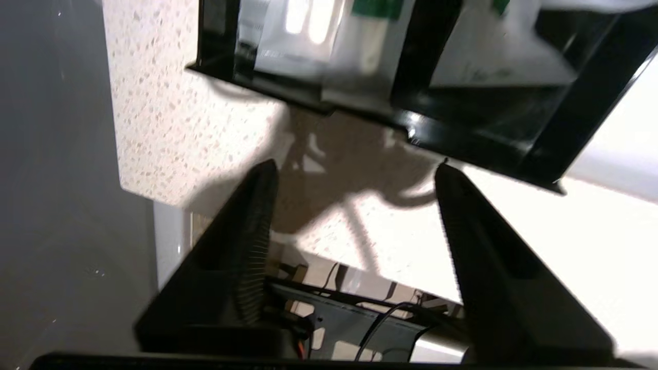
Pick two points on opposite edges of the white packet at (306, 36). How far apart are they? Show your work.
Real span: about 3.9 cm
Endpoints: (263, 26), (333, 42)
Span in pixels = sqrt((333 - 263)^2 + (42 - 26)^2) = 72 px
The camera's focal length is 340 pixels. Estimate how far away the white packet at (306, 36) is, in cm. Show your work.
Depth = focal length * real span / span in pixels = 340 * 3.9 / 72 = 18.4 cm
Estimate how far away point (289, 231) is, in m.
0.291
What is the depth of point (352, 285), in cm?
38.7
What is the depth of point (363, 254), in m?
0.285
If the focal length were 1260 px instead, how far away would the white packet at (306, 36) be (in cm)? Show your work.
Depth = focal length * real span / span in pixels = 1260 * 3.9 / 72 = 68.2 cm
